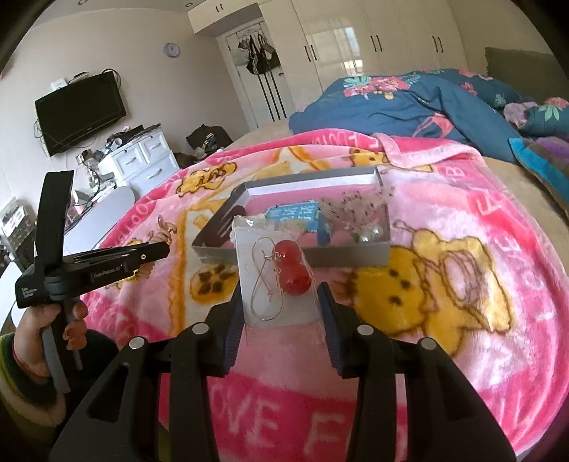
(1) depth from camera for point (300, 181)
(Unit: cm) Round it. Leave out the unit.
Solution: 46
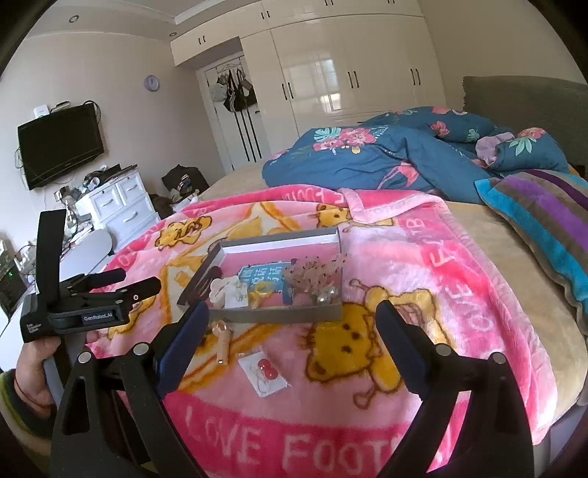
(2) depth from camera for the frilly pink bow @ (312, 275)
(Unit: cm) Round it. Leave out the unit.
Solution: 33
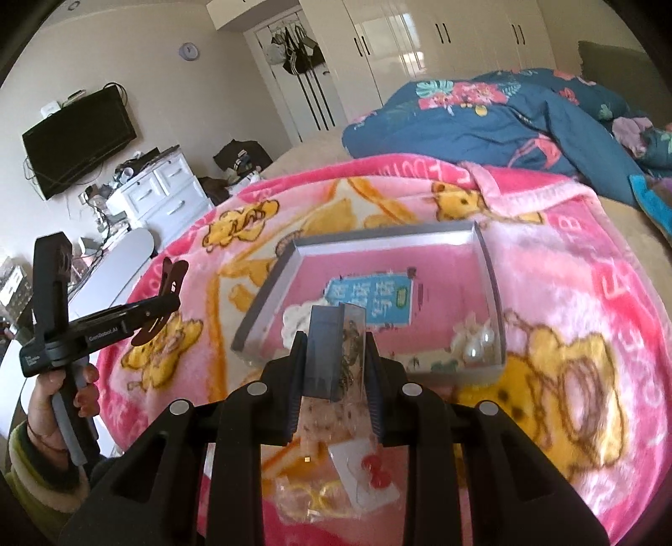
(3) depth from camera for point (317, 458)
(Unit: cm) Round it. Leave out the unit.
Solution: 20
